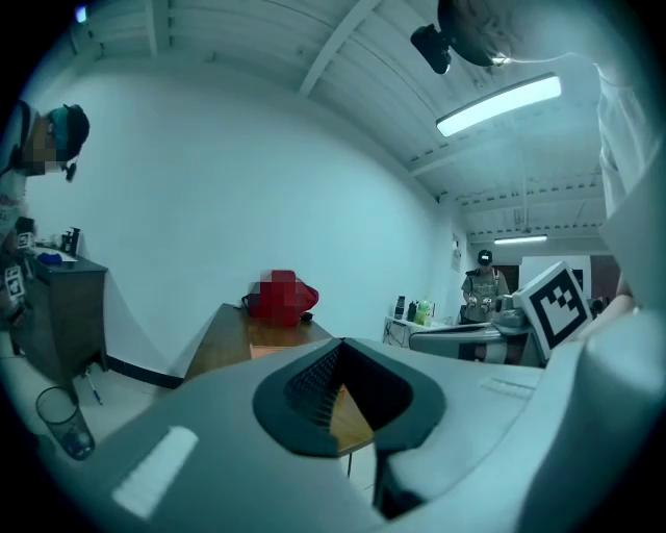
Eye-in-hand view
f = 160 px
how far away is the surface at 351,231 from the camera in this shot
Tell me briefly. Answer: Around 1.36 metres.
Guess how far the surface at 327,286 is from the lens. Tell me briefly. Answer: Its depth is about 1.24 metres.
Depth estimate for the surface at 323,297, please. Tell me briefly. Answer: Estimated at 1.22 metres.
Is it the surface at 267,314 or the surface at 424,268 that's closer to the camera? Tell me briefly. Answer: Looks like the surface at 267,314.
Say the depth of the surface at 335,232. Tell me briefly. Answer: Its depth is about 1.27 metres.
